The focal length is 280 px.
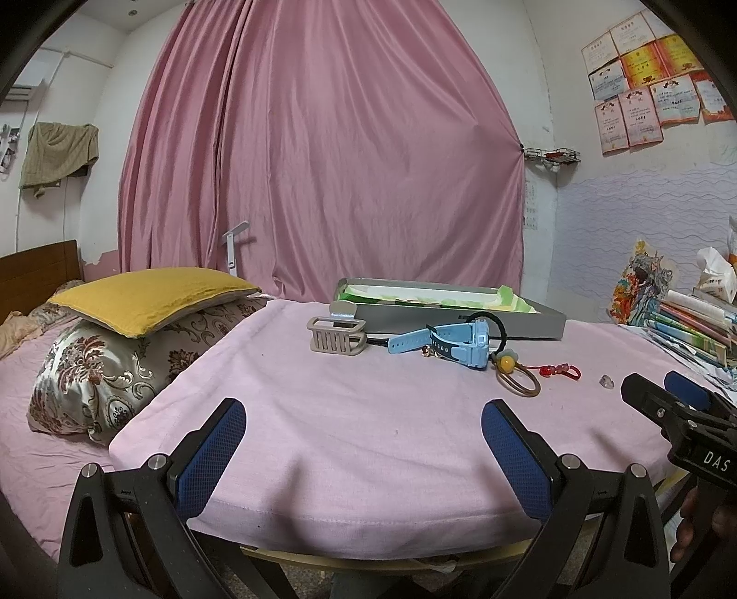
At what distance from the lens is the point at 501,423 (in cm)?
9.2

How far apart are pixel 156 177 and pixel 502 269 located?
2074 mm

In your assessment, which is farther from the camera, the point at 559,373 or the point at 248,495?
the point at 559,373

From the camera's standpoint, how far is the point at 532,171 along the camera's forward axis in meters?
1.19

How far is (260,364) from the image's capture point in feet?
0.84

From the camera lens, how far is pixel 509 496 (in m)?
0.12

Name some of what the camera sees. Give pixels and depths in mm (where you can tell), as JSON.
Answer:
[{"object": "yellow pillow", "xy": [152, 297], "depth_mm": 464}, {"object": "red beaded string", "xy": [560, 371]}, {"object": "grey tin box", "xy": [460, 318]}, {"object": "clear ring", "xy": [606, 381]}, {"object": "yellow bead", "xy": [506, 365], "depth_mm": 260}, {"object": "light blue watch", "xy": [453, 343]}]

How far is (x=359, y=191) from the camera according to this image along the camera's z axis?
1.27 metres

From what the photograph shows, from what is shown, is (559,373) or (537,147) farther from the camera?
(537,147)

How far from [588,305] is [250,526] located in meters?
1.44

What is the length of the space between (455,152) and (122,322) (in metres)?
1.44

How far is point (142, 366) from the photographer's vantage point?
0.43 meters

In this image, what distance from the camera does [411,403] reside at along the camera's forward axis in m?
0.21

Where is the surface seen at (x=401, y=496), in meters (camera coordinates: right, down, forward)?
(0.019, 0.091, 0.127)

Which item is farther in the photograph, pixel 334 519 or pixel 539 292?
pixel 539 292

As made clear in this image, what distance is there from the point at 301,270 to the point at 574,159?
5.054 feet

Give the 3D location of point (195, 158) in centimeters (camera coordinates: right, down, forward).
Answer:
(-92.0, -88.0, 114.5)

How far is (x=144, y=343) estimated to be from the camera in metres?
0.46
